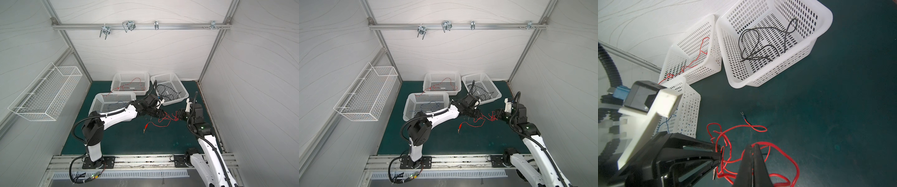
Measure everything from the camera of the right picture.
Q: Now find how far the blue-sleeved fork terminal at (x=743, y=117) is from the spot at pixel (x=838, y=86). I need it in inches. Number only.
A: 10.5
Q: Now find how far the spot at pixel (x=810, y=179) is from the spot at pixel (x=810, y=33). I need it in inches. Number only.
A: 12.6
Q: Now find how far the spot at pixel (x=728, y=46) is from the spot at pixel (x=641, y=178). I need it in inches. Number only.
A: 14.1
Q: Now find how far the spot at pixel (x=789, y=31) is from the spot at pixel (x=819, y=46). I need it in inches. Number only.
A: 4.6
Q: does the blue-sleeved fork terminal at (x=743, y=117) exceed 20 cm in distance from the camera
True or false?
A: true
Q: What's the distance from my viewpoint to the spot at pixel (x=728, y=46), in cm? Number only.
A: 38.0
